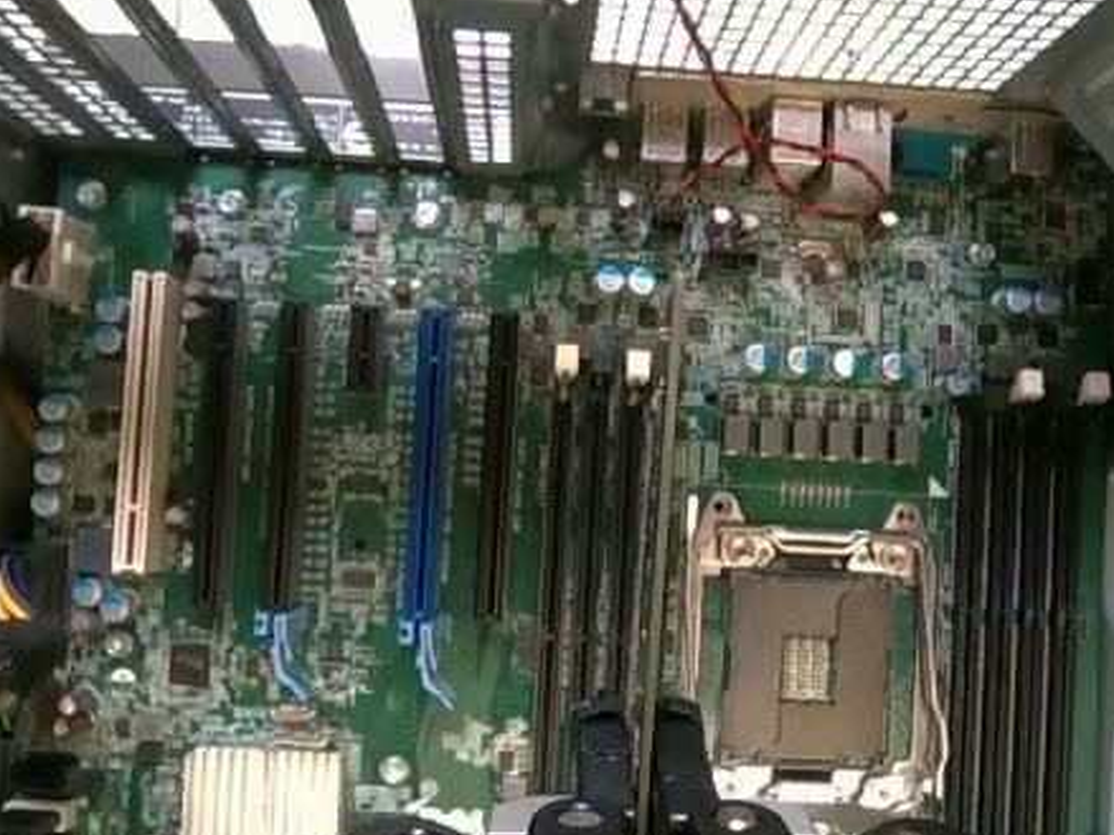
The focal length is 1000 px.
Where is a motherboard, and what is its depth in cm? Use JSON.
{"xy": [425, 460], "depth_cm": 28.9}
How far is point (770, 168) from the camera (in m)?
0.289
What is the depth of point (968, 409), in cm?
30.1
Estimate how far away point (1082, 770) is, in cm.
30.1
